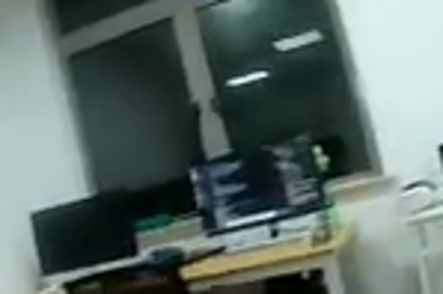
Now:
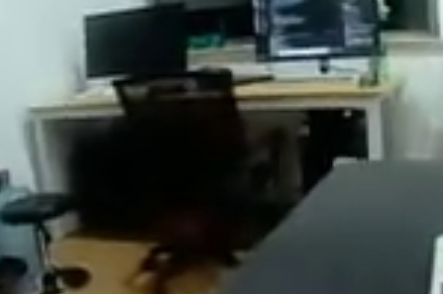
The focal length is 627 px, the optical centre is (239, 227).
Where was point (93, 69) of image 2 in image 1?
[47, 266]
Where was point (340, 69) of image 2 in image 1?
[290, 230]
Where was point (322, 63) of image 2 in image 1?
[272, 227]
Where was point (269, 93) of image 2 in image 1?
[222, 269]
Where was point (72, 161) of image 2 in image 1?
out of view
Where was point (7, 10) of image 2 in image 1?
out of view
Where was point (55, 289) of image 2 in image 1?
out of view
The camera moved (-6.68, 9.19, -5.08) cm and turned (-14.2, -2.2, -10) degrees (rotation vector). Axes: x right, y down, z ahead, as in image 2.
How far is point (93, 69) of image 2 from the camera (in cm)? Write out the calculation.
Match in image 1: (47, 266)
Lens distortion: too large to triangulate
Depth by eye: about 308.1 cm
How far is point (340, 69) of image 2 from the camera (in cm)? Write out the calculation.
Match in image 1: (290, 230)
Lens distortion: too large to triangulate
Depth by eye: about 269.7 cm
